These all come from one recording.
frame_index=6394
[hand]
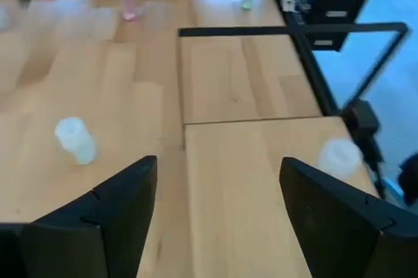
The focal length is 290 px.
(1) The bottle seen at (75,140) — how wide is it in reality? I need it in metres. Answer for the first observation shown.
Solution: 0.03
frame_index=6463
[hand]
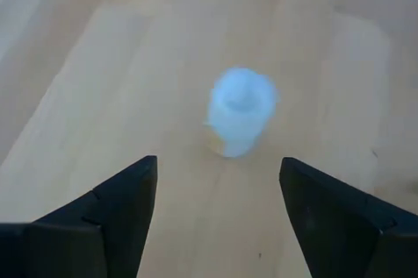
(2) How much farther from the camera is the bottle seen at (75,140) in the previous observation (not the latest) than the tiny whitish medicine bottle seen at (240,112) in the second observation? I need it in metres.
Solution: 0.19
